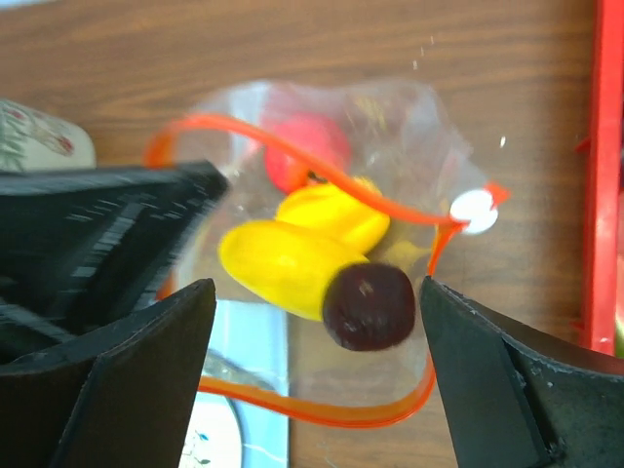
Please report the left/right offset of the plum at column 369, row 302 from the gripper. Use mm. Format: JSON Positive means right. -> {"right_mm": 27}
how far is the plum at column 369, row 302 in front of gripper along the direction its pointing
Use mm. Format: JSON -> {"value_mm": 23}
